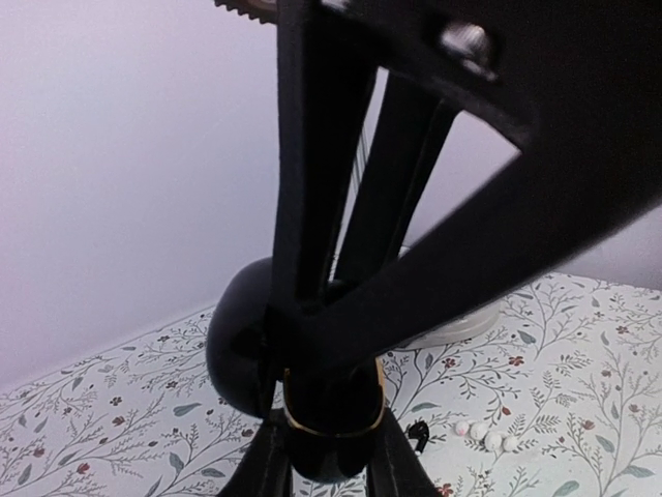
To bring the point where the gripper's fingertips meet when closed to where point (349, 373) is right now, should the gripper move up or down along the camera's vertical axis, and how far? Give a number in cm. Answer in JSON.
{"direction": "up", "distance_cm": 2.5}

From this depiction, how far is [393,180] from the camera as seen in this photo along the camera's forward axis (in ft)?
0.236

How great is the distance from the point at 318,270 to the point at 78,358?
0.554 meters

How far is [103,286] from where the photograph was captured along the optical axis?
0.467m

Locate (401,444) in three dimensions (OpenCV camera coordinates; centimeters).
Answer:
(1.6, 4.4, 6.8)

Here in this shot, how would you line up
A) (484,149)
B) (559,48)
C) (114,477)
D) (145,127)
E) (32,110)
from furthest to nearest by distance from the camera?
(484,149), (145,127), (32,110), (114,477), (559,48)

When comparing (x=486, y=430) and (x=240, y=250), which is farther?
(x=240, y=250)

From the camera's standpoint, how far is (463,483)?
20.8 cm

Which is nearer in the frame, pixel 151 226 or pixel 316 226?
pixel 316 226

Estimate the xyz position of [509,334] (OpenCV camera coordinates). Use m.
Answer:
(0.218, 0.109, 0.377)

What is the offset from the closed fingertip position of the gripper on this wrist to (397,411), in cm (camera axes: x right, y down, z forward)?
(6.4, 10.3, 20.4)

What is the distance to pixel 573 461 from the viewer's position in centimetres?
19.3

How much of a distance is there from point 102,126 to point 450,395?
22.63 inches

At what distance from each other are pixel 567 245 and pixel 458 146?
2.180 feet

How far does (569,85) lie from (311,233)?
0.147 feet

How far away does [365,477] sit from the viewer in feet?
0.202

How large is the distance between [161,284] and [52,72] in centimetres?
38.3

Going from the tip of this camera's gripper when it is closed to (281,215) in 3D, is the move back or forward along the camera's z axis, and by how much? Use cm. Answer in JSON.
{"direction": "back", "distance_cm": 3.2}

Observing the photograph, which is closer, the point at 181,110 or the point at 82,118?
the point at 82,118

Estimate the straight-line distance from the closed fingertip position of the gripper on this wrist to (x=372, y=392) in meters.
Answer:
0.031

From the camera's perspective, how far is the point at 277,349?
0.240ft

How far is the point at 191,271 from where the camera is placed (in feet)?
1.871

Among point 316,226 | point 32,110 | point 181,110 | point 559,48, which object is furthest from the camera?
point 181,110

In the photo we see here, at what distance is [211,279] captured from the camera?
1.961 feet

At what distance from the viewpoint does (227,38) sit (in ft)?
1.807

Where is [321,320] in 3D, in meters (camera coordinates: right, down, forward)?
(-0.001, 0.013, 0.061)

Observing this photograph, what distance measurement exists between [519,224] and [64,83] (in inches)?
23.11
